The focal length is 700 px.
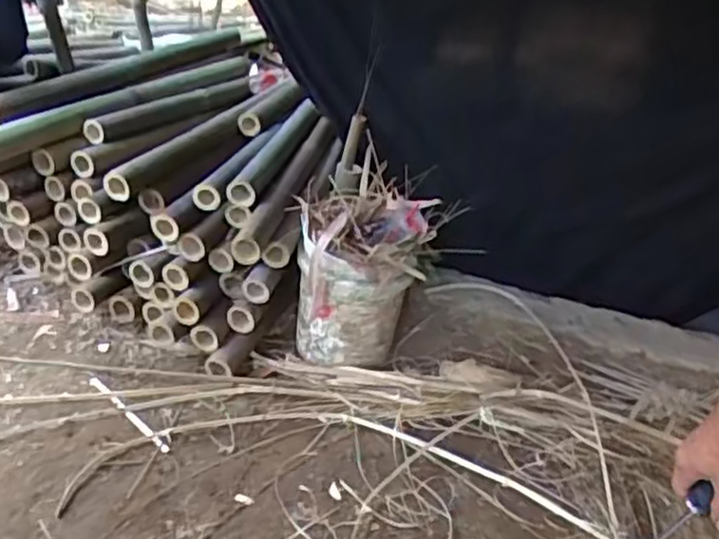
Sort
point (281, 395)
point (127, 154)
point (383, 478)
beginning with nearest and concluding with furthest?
point (383, 478) → point (281, 395) → point (127, 154)

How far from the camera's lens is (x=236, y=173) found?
1.84 metres

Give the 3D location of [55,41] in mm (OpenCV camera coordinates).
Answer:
(-934, -702, 2165)

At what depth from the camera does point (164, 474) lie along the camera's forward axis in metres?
1.49

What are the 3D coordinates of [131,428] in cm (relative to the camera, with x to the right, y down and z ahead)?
(-51.6, 36.0, 159.3)

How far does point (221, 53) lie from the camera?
2.48m

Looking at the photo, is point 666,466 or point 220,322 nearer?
point 666,466

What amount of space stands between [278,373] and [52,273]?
69.6 cm

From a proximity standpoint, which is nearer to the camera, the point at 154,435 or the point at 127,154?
the point at 154,435

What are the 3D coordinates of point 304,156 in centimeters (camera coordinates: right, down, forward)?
(-16.1, -33.1, 205.4)

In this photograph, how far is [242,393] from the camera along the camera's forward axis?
172.4 cm

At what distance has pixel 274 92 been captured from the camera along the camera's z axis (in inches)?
88.15

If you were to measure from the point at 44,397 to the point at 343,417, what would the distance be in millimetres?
700

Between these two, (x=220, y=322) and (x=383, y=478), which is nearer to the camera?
(x=383, y=478)

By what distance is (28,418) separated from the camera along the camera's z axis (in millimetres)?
1577

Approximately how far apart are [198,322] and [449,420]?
0.67 m

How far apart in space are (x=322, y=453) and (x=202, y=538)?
337mm

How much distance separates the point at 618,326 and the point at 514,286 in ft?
1.08

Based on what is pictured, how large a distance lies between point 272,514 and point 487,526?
450 mm

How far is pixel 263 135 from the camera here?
2.02 metres

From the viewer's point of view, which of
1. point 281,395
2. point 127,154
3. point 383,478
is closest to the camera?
point 383,478

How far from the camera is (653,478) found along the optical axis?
1610 millimetres

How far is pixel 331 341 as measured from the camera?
1.77 m
